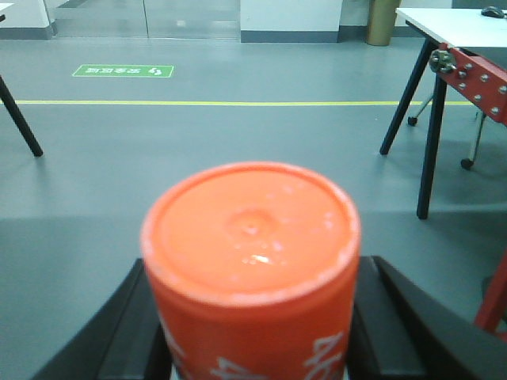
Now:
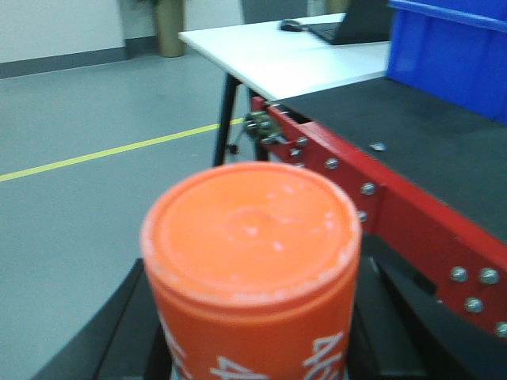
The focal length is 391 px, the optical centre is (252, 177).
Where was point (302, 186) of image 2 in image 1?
moved
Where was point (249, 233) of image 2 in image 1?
moved
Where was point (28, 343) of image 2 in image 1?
[77, 265]
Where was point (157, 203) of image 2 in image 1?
moved
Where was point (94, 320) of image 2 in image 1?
on the gripper
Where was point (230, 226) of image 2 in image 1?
moved
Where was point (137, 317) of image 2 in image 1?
on the gripper
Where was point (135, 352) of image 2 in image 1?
on the gripper
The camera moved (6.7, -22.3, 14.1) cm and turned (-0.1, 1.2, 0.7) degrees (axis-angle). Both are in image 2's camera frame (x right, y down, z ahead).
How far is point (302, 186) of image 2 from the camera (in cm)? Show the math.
Same point in image 1: it moved, so can't triangulate
Depth ≈ 9.5 cm
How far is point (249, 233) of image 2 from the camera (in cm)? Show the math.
Same point in image 1: it moved, so can't triangulate
Depth ≈ 8.4 cm
